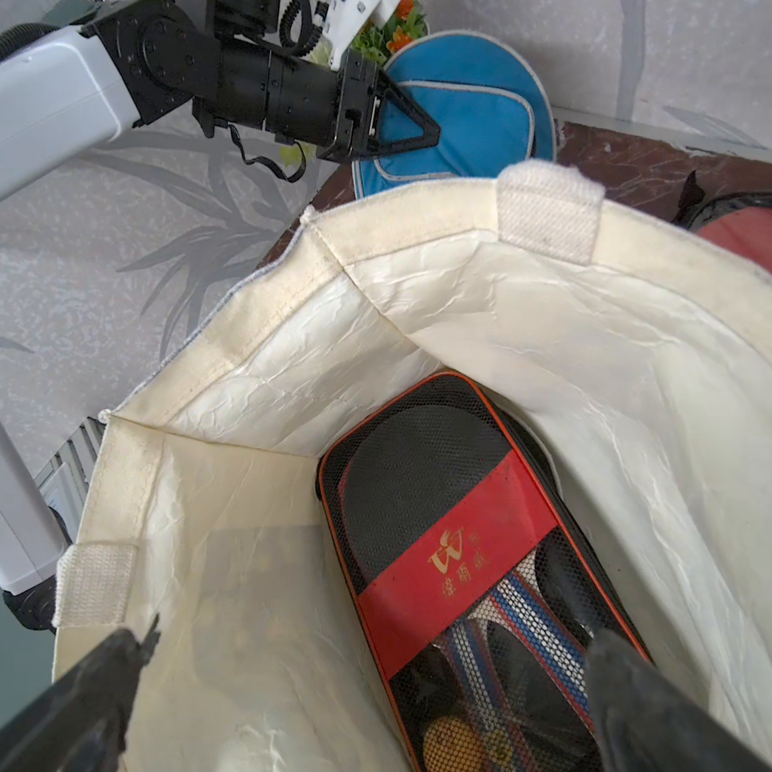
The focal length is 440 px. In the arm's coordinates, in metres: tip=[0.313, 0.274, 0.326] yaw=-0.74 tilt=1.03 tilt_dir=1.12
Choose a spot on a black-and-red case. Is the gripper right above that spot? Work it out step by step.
Black-and-red case: at (483, 595)
Spot straight below the gripper: (519, 654)
Gap right in the picture ≈ -0.018 m
Gap up in the picture ≈ 0.035 m
Picture right, in the arm's axes = (cos(yaw), sin(yaw)) = (cos(-0.74), sin(-0.74)) = (0.738, -0.674)
Picture up, in the arm's axes = (-sin(yaw), cos(yaw)) = (0.674, 0.738)
Move = gap right · picture right + gap up · picture up = -0.018 · (0.738, -0.674) + 0.035 · (0.674, 0.738) = (0.010, 0.038) m
Goal = tip + move = (0.313, 0.274) + (0.010, 0.038) = (0.323, 0.312) m
Distance to move = √(0.010² + 0.038²) = 0.039 m
Lined up (within 0.02 m)? 0.039 ≥ 0.02, so no
